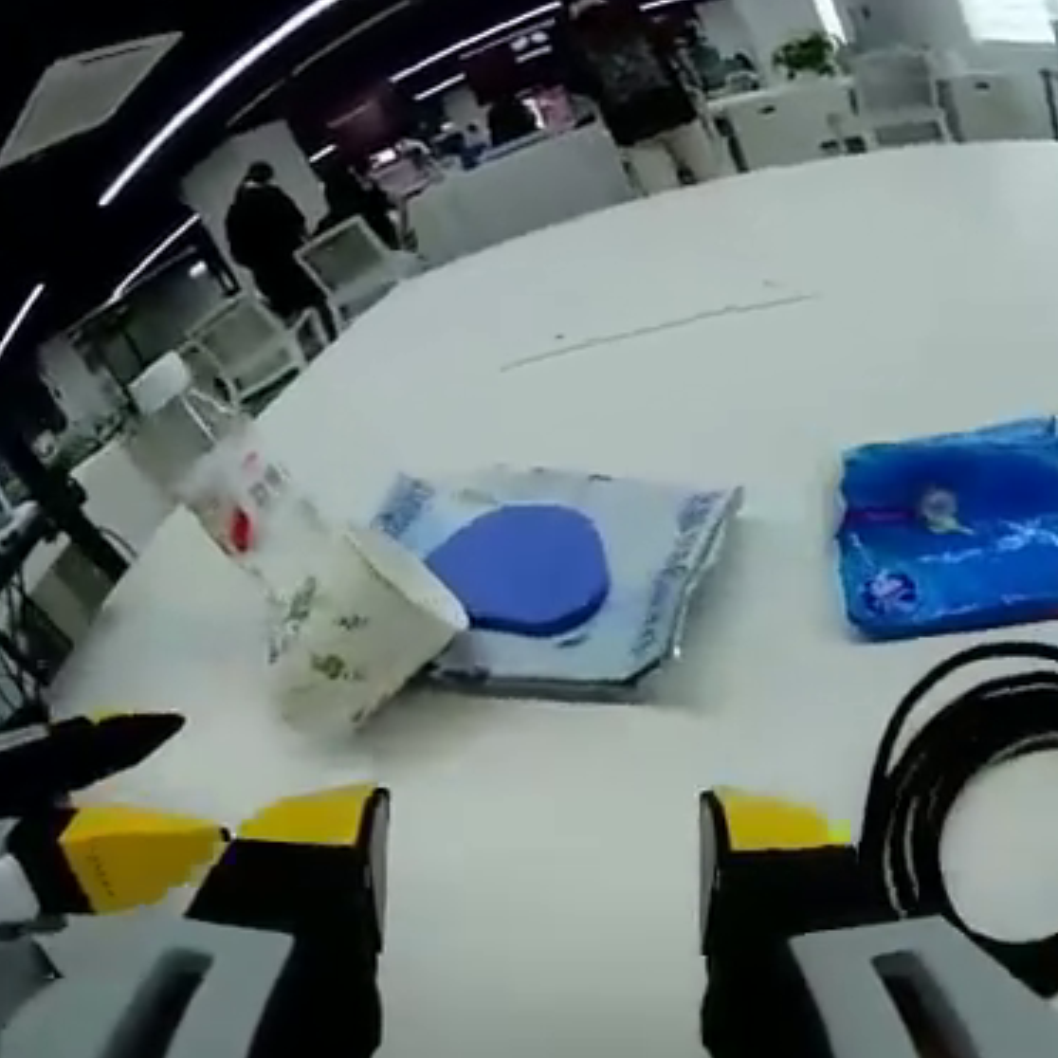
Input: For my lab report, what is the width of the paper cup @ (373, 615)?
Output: 58 mm
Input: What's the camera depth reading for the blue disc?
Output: 285 mm
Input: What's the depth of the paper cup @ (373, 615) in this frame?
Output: 226 mm
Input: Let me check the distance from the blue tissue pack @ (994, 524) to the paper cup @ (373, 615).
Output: 249 mm
